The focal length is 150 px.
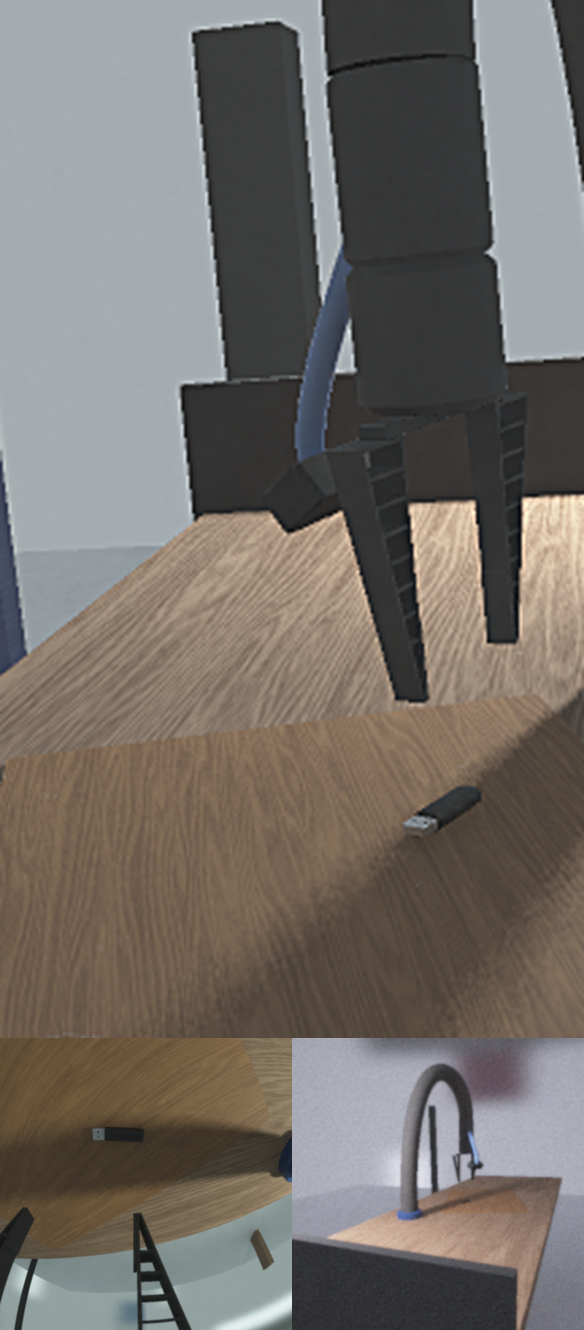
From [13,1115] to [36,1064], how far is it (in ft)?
0.218

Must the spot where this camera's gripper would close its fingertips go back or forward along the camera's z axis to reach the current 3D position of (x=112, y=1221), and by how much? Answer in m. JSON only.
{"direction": "forward", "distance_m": 0.142}

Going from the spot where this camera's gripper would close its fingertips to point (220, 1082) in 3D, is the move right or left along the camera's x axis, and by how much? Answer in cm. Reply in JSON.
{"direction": "right", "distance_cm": 12.5}

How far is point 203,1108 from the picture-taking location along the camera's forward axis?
0.439 feet

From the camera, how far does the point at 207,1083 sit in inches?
4.61

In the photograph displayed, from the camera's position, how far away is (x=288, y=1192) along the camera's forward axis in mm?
238

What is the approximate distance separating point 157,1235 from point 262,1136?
9.53 inches

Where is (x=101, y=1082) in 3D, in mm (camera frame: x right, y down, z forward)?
(-40, -93, 112)

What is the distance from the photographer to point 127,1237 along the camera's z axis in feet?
0.883

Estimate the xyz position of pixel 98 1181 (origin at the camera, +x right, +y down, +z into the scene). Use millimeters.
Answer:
(-59, -3, 181)

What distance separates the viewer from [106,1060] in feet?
0.326

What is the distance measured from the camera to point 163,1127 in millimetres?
146

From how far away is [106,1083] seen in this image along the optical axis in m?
0.114

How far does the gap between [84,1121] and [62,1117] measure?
0.081 ft

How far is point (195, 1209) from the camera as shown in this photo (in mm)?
232

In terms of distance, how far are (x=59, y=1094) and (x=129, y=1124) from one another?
79 mm

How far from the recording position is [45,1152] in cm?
14.9

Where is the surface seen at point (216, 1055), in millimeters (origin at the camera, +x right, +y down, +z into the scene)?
(71, -124, 98)

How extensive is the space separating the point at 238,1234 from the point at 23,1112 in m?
2.582

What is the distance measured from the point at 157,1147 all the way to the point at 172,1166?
3.0cm

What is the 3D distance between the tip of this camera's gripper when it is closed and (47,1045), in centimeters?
16.3

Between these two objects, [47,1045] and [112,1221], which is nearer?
[47,1045]

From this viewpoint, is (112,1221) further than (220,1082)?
Yes
